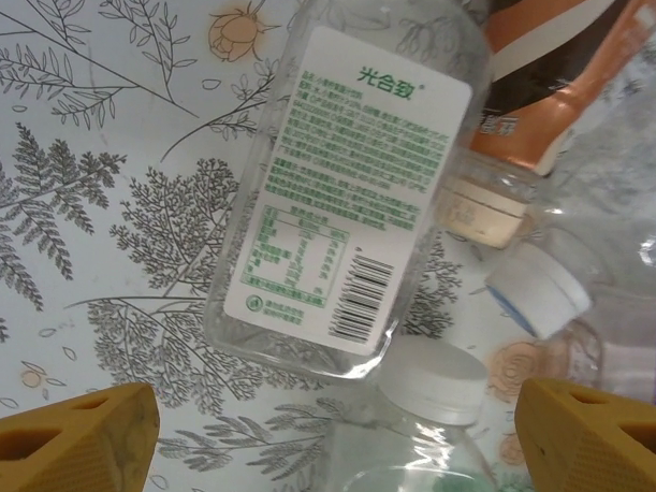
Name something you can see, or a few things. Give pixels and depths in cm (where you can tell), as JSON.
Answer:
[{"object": "clear bottle", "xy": [429, 382]}, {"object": "green-printed label", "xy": [344, 191], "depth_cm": 13.3}]

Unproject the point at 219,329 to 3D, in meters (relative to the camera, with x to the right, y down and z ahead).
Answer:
(-0.036, 0.027, 0.139)

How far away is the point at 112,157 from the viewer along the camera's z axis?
0.16 m

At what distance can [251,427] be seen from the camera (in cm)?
18.7

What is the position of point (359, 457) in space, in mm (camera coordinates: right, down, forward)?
(12, 79, 159)

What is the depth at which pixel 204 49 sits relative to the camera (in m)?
0.16

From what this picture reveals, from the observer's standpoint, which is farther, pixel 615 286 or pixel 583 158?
pixel 583 158

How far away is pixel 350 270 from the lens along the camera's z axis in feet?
0.45

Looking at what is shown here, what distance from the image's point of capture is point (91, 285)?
171mm

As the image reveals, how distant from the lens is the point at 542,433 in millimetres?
83

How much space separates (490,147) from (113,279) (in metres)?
0.15

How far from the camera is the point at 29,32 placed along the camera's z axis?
0.15 meters

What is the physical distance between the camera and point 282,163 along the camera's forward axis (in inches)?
5.10

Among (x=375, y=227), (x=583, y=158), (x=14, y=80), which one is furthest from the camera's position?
(x=583, y=158)

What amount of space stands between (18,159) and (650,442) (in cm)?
20.6

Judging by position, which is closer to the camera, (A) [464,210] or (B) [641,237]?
(A) [464,210]

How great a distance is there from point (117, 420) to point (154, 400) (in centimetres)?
1.6
